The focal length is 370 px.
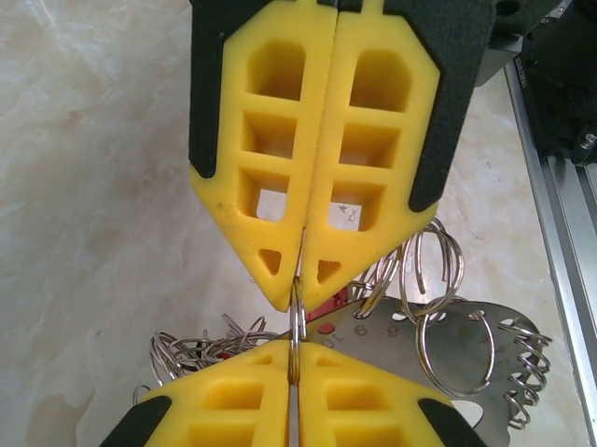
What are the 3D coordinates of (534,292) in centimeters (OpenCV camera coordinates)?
(15.9, 4.3, 23.7)

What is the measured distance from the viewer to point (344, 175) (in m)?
0.07

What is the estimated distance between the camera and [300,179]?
0.244 ft

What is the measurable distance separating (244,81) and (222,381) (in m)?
0.06

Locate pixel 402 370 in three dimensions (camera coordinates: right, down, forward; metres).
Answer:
(0.032, 0.042, 0.107)

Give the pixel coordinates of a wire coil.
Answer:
[527,363]

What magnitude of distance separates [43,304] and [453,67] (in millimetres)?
236

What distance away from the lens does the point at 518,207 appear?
271 millimetres

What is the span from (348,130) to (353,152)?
0.01m

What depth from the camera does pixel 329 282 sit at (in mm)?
81

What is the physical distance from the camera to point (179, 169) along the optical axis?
0.865 feet

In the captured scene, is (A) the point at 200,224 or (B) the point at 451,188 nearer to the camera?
(A) the point at 200,224

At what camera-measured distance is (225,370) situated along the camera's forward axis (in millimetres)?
75

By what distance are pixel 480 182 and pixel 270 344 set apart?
25.2cm

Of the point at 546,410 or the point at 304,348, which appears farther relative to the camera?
the point at 546,410

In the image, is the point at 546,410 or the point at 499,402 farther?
the point at 546,410

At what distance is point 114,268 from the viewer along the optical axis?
0.732 feet

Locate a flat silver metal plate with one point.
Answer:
[411,328]

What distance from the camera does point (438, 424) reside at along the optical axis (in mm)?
58
